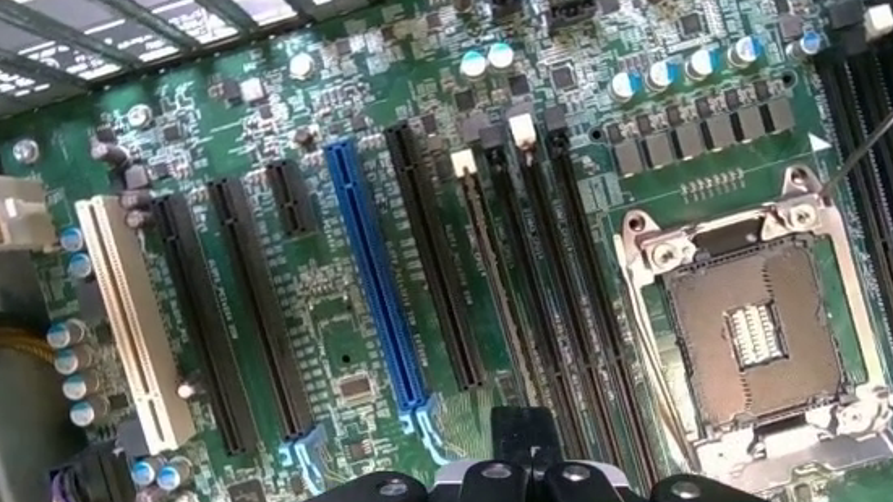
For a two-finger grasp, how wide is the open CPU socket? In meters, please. 0.076 meters
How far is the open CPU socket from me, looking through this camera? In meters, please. 0.214 meters
